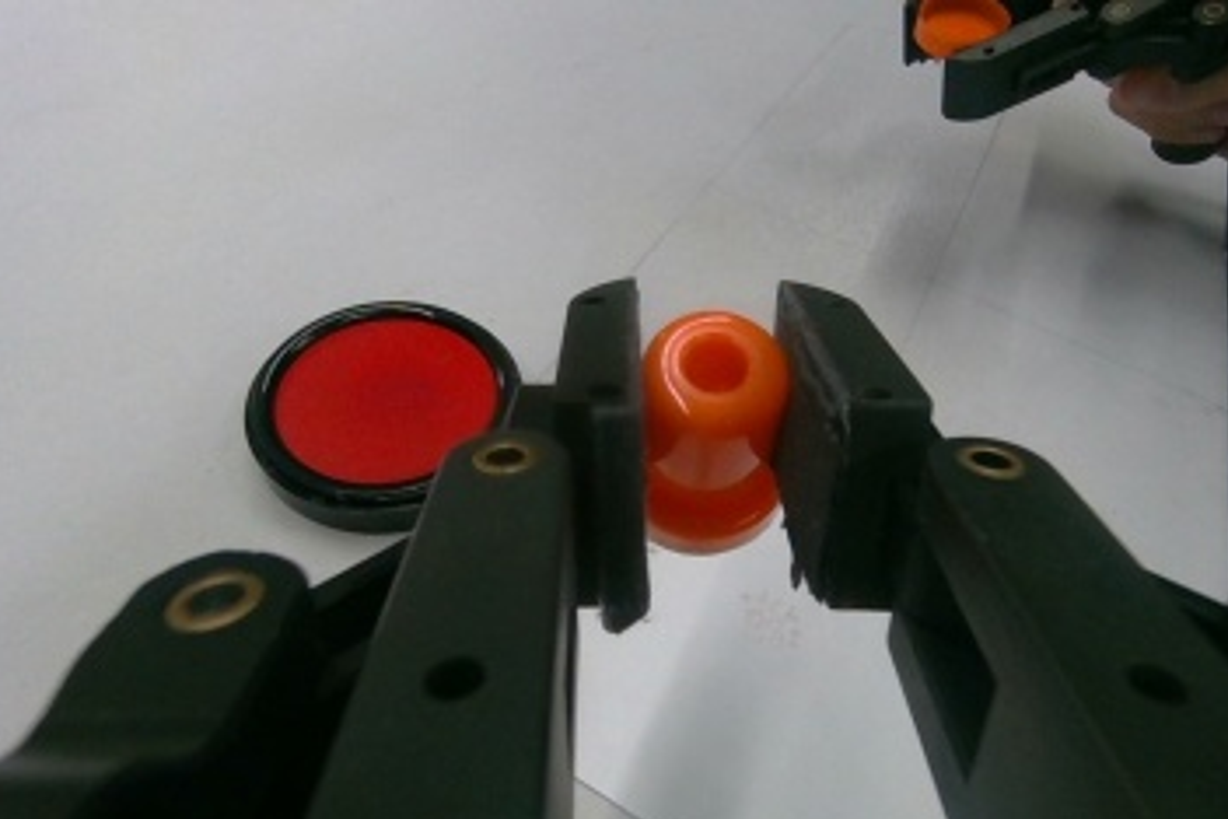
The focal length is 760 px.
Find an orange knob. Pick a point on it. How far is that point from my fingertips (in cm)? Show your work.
Where the fingertips would meet: pixel (687, 387), depth ≈ 10.8 cm
Orange knob: pixel (711, 358), depth ≈ 9.7 cm
Ahead = object depth - fingertip depth = 9.7 - 10.8 = -1.1 cm
Right of the fingertips ≈ 0.3 cm
Down from the fingertips ≈ -0.3 cm
Straight-line distance = √(ahead² + right² + down²) = √((-1.1)² + 0.3² + (-0.3)²) = 1.2 cm
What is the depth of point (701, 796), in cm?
15.8
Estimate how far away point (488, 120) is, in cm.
30.2
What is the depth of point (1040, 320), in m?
0.273
